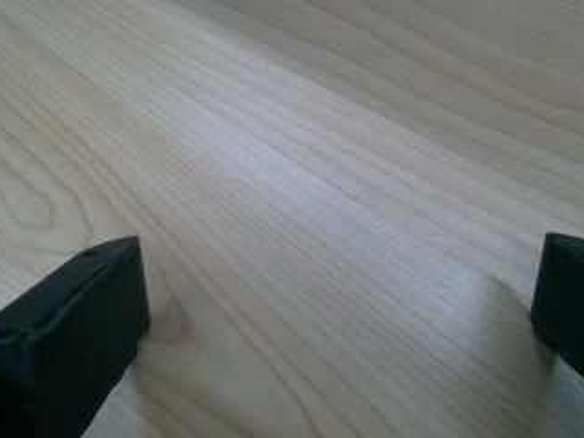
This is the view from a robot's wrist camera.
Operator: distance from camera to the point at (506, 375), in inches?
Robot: Roughly 3.5 inches.
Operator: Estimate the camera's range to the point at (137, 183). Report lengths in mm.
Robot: The camera is 114 millimetres from the point at (137, 183).
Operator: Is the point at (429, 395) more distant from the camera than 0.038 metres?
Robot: yes
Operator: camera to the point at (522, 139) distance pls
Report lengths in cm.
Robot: Roughly 11.9 centimetres from the viewpoint.
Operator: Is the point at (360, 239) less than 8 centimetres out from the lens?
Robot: no
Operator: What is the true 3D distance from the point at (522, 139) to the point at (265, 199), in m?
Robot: Looks like 0.081 metres.
